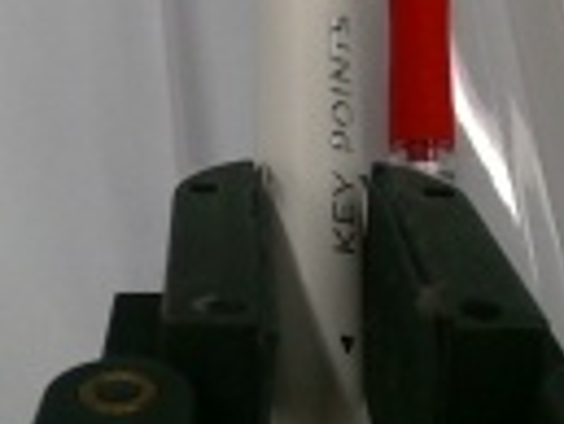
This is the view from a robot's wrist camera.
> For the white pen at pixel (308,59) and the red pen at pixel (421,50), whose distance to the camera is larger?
the red pen
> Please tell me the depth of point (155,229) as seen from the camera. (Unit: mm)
169 millimetres
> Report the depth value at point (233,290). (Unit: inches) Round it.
3 inches
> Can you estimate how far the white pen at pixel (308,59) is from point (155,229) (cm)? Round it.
8 centimetres
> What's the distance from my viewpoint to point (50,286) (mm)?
163 millimetres
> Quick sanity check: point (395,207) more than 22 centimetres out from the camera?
nope
